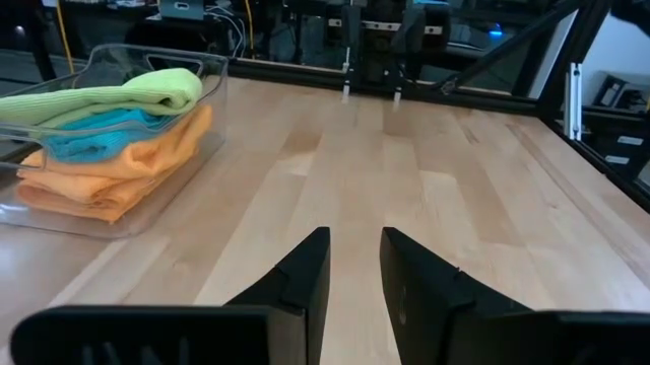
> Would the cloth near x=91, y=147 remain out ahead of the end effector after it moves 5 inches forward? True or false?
true
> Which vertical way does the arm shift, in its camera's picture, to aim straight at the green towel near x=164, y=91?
up
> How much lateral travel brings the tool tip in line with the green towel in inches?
left 6.0
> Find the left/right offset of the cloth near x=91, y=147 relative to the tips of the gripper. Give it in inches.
left 8.2
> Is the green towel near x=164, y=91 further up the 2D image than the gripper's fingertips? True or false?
true
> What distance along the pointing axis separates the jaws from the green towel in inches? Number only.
7.8
